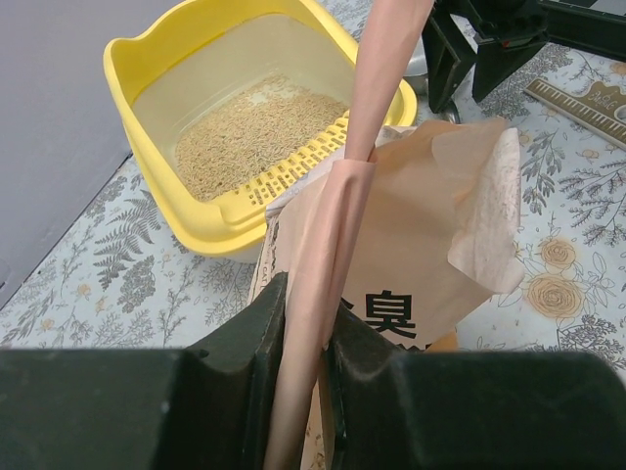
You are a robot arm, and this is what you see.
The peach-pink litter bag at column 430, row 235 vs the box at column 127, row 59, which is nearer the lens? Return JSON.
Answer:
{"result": "peach-pink litter bag"}
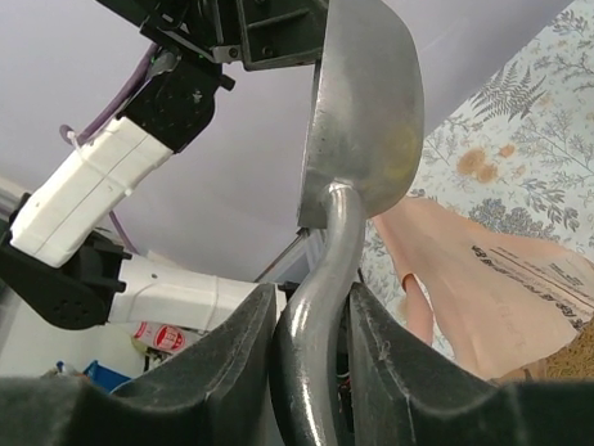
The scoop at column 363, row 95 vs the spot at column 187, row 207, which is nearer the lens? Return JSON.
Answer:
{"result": "scoop at column 363, row 95"}
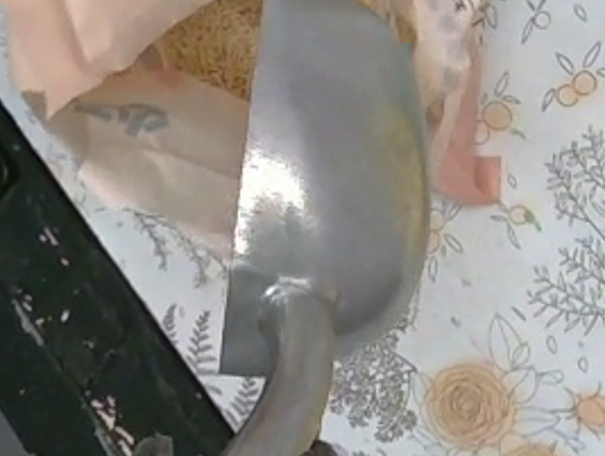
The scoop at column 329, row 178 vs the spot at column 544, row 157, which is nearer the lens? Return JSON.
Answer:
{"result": "scoop at column 329, row 178"}
